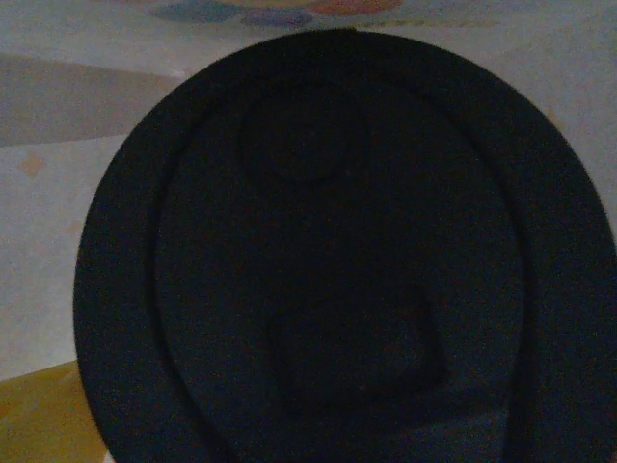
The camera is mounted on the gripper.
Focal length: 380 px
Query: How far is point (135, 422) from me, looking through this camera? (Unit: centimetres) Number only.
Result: 6.8
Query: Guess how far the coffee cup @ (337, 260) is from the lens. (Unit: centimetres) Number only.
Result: 7.2
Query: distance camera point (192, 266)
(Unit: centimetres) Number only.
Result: 7.4
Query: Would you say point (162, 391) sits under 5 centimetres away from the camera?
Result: No.
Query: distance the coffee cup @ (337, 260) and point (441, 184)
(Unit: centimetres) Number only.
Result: 2.5
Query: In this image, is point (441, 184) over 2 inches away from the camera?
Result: Yes.
